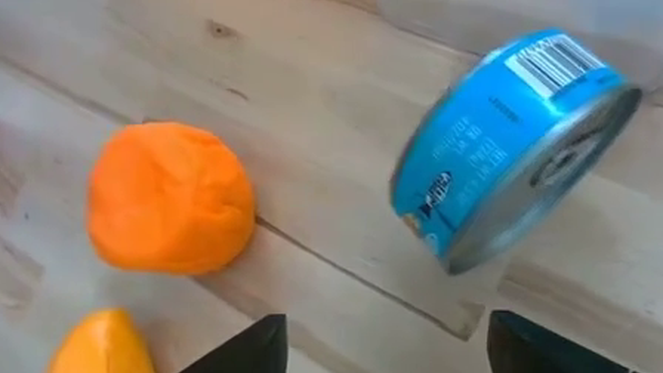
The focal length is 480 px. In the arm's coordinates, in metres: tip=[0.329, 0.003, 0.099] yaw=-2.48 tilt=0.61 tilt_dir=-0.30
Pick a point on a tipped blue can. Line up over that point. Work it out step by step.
Tipped blue can: pixel (514, 144)
Spot straight below the gripper: (467, 329)
Error right in the picture: about 0.026 m
Error up in the picture: about 0.051 m
Picture right, in the arm's axes = (cos(yaw), sin(yaw)) = (cos(-2.48), sin(-2.48)) = (-0.789, -0.614)
Picture up, in the arm's axes = (-sin(yaw), cos(yaw)) = (0.614, -0.789)
Move = error right * picture right + error up * picture up = 0.026 * (-0.789, -0.614) + 0.051 * (0.614, -0.789) = (0.011, -0.056) m
Goal = tip + move = (0.329, 0.003) + (0.011, -0.056) = (0.340, -0.053) m
Length of the move = sqrt(0.011^2 + (-0.056)^2) = 0.057 m
Lined up before moving (within 0.02 m)? 0.057 >= 0.02, so no
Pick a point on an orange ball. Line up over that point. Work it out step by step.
Orange ball: pixel (169, 197)
Spot straight below the gripper: (467, 329)
Error right in the picture: about -0.112 m
Error up in the picture: about 0.054 m
Picture right, in the arm's axes = (cos(yaw), sin(yaw)) = (cos(-2.48), sin(-2.48)) = (-0.789, -0.614)
Picture up, in the arm's axes = (-sin(yaw), cos(yaw)) = (0.614, -0.789)
Move = error right * picture right + error up * picture up = -0.112 * (-0.789, -0.614) + 0.054 * (0.614, -0.789) = (0.122, 0.026) m
Goal = tip + move = (0.329, 0.003) + (0.122, 0.026) = (0.451, 0.029) m
Length of the move = sqrt(0.122^2 + 0.026^2) = 0.125 m
Lined up before moving (within 0.02 m)? 0.125 >= 0.02, so no
